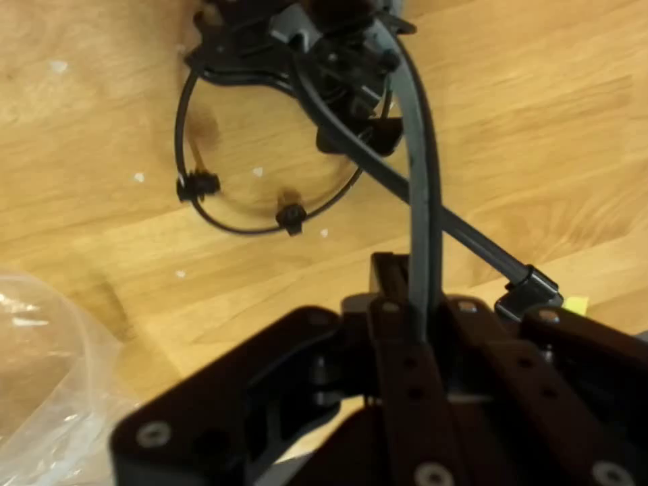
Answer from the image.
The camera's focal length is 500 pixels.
[request] Distance of the surface at (266,267) from the lens?
A) 764 mm
B) 3664 mm
C) 349 mm
D) 1673 mm
[reply] C)
[request] Distance of the surface at (586,280) from the lens?
A) 203 mm
B) 443 mm
[reply] B)
[request] Distance of the surface at (35,325) from the lens?
A) 327 mm
B) 1015 mm
C) 576 mm
[reply] A)
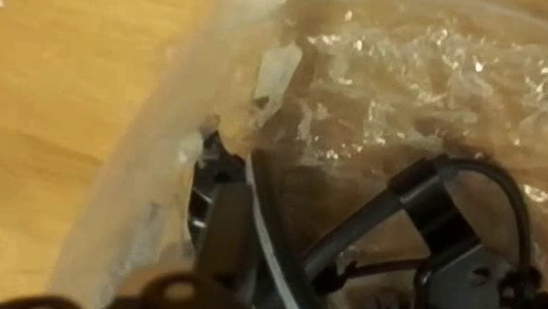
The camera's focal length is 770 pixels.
[request] Distance of the surface at (248,77) from the lens?
A) 262 mm
B) 95 mm
C) 187 mm
D) 133 mm
[reply] A)
[request] Distance of the surface at (21,93) from the lens?
A) 48 mm
B) 92 mm
C) 331 mm
D) 174 mm
[reply] C)
[request] Distance of the surface at (426,269) from the lens?
A) 161 mm
B) 231 mm
C) 330 mm
[reply] B)
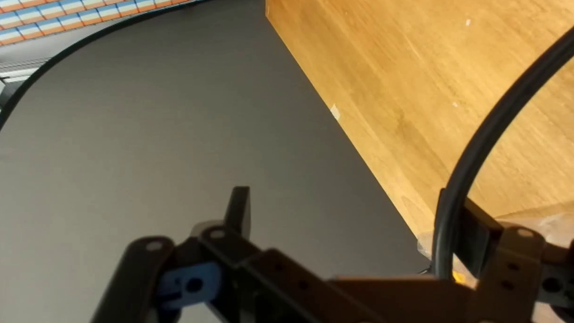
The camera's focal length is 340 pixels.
[request] Distance of the surface at (413,202) from the lens?
A) 247 mm
B) 134 mm
C) 458 mm
[reply] C)
[request] Distance of the surface at (42,264) from the lens?
A) 400 mm
B) 726 mm
[reply] B)
[request] Distance of the surface at (132,22) from the lens?
A) 485 mm
B) 962 mm
[reply] B)
